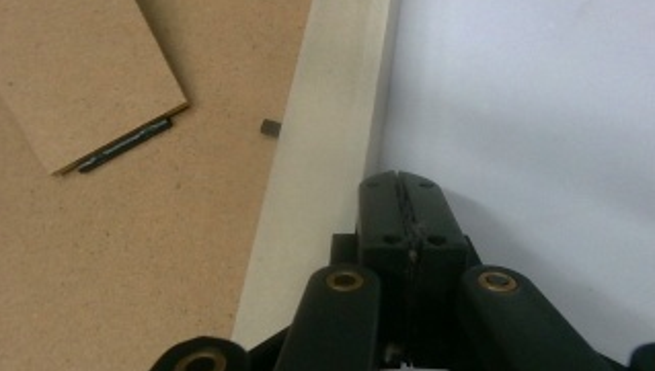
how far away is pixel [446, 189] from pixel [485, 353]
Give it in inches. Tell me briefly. Estimated: 2.4 inches.
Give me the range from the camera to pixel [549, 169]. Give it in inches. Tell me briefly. 4.4 inches or so.
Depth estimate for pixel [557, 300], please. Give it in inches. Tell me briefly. 3.9 inches, roughly.
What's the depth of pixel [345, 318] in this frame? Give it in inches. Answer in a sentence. Pixel [345, 318] sits about 2.5 inches away.
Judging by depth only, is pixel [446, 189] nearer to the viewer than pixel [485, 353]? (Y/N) N
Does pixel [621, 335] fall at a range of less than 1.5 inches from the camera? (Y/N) N
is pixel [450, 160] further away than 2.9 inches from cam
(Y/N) Y
